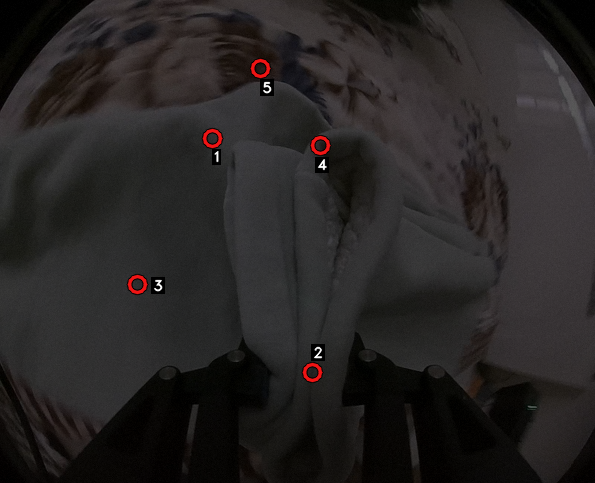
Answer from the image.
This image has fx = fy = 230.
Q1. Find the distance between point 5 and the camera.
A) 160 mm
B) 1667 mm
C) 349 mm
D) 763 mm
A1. A)

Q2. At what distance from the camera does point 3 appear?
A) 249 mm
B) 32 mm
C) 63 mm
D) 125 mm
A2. D)

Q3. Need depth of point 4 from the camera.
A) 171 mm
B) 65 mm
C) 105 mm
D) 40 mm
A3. C)

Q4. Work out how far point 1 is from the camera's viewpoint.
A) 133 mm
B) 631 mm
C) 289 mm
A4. A)

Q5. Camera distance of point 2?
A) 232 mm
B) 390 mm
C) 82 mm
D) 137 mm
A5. C)

